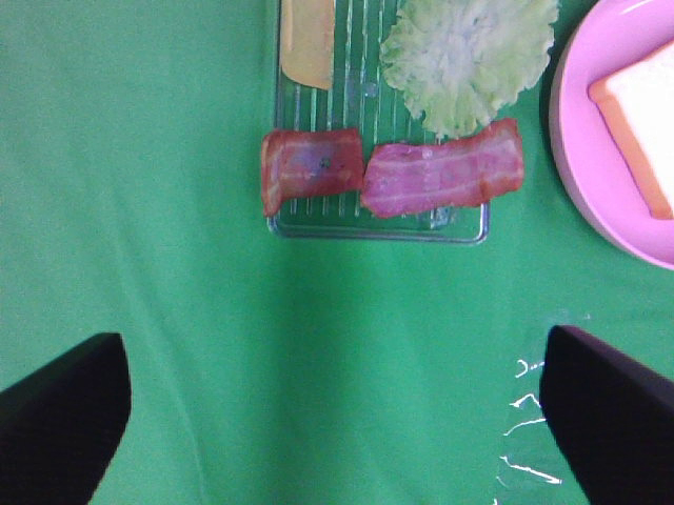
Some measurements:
Q: What does the arm have to do, in the gripper's frame, to bring its fingertips to the pink plate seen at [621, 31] (cm)? Reply in plain English.
A: The pink plate is 21.0cm to the right, 7.2cm up and 29.7cm forward.
Q: Would the bacon seen at [411, 179] remain out ahead of the end effector after it moves 50cm forward? Yes or no?
A: No
Q: Should the gripper go up or down in the onboard camera view so it's aimed squarely at the slice seen at [633, 99]? Reply in plain English.
A: Shift up.
